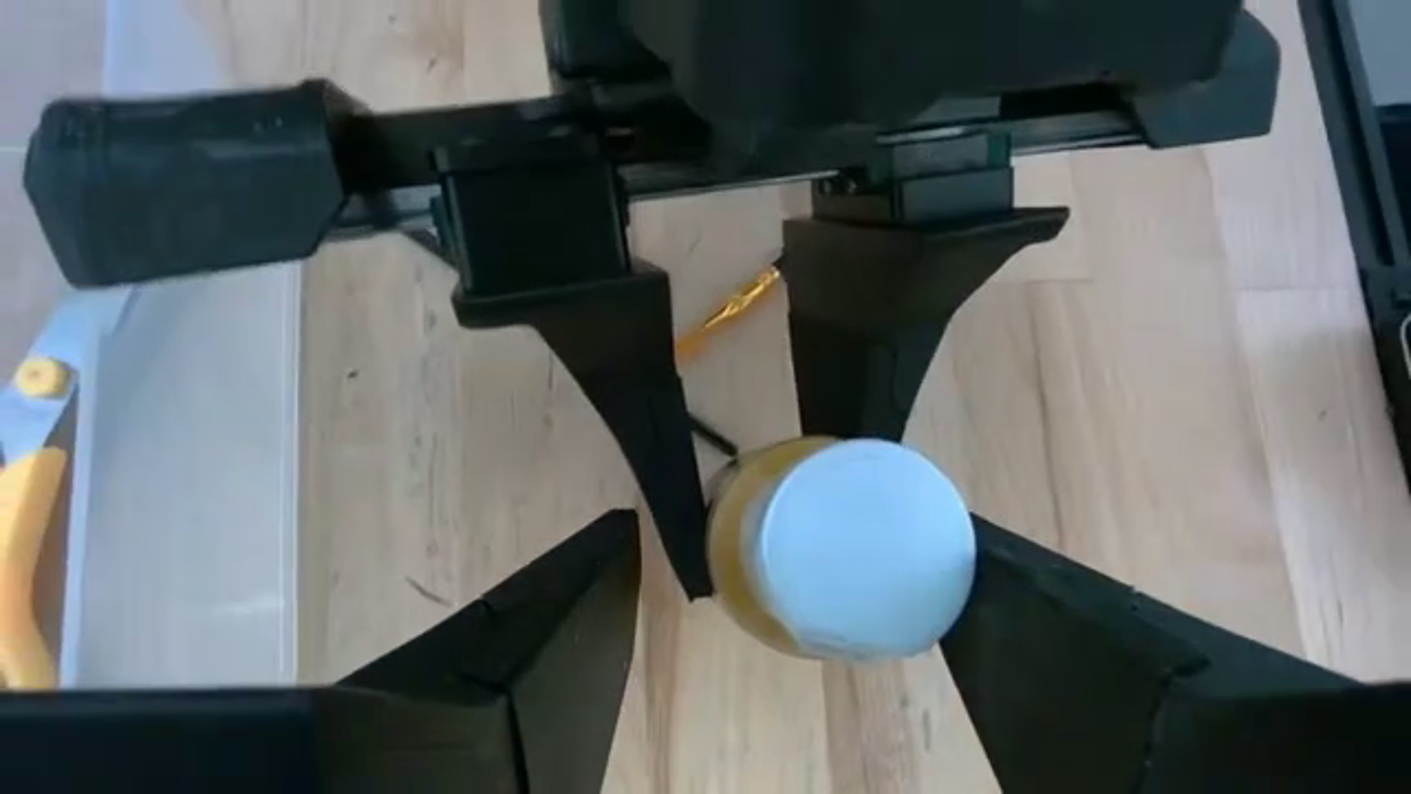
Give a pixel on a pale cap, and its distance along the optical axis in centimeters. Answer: (849, 543), 9 centimeters
